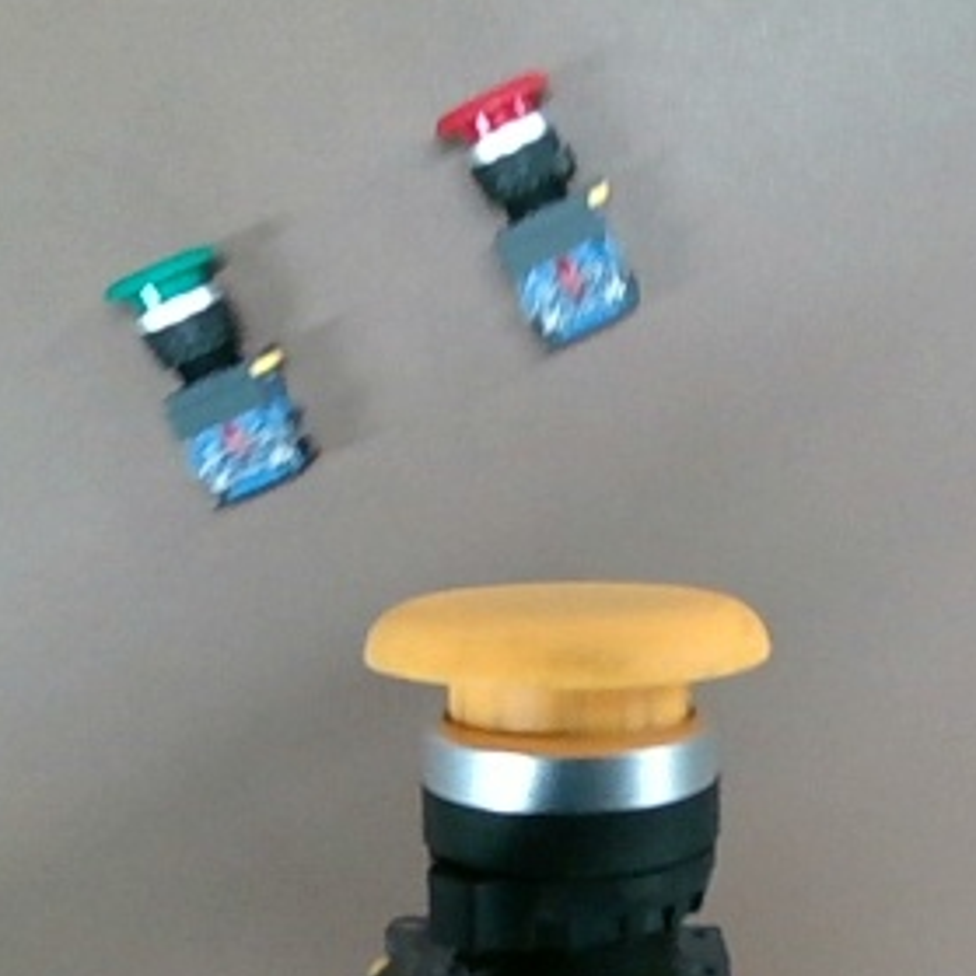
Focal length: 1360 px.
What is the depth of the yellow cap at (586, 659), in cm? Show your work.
True size ≈ 3.9 cm
Opposite edges: (365, 659), (764, 659)
Size in pixels = 764 - 365 = 399 px
Depth = focal length * true size / size in pixels = 1360 * 3.9 / 399 = 13.3 cm
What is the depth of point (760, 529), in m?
0.47
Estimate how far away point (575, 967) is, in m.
0.13
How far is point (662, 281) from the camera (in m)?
0.45
